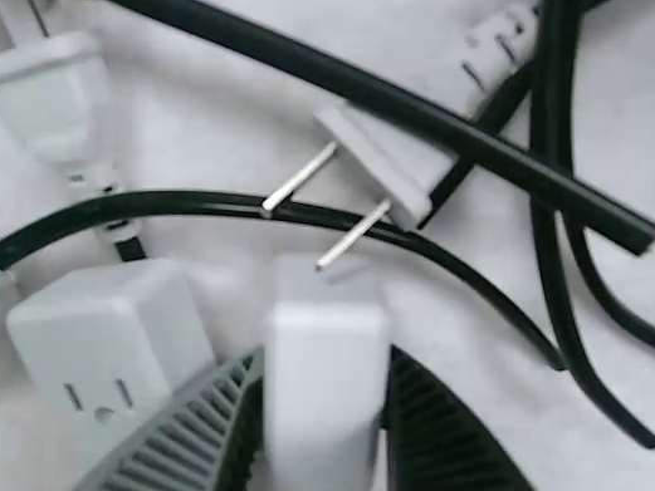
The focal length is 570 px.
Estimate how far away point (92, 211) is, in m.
0.108
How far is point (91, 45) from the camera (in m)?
0.103
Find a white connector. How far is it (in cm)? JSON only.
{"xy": [328, 338], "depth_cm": 9.5}
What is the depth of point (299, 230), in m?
0.119
